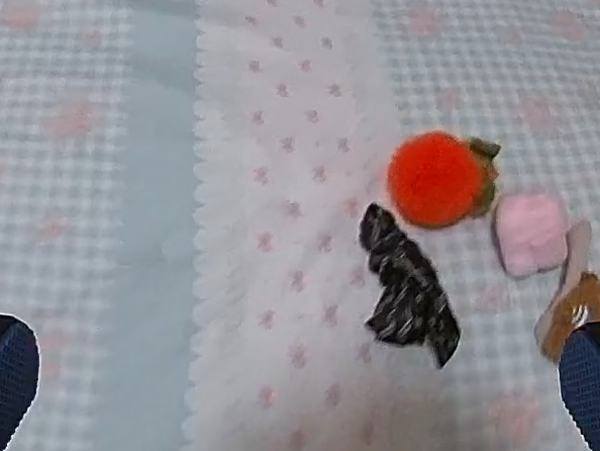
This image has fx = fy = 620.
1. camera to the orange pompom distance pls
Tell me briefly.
Roughly 0.479 metres from the viewpoint.
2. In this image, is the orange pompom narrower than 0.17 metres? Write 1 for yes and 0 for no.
1
